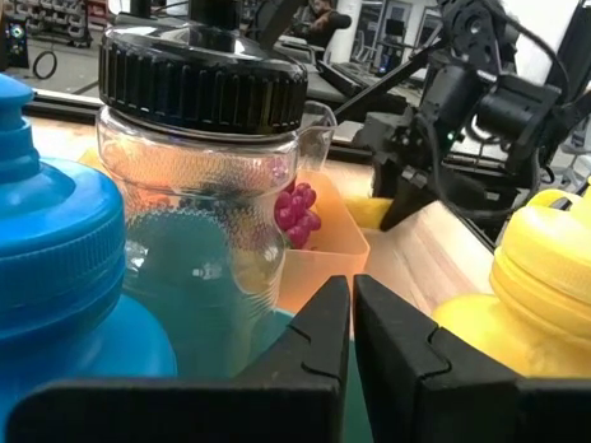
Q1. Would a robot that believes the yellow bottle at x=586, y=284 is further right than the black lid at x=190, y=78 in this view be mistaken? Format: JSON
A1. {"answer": "no"}

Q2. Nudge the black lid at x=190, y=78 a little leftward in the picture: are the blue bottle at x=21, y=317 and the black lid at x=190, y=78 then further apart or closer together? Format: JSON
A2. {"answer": "closer together"}

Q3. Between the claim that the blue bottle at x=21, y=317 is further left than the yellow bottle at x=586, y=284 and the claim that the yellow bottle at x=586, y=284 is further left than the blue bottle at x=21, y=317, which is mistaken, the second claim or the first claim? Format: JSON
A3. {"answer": "the second claim"}

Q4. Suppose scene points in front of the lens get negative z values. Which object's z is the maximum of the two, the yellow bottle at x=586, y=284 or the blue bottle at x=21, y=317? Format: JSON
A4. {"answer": "the blue bottle"}

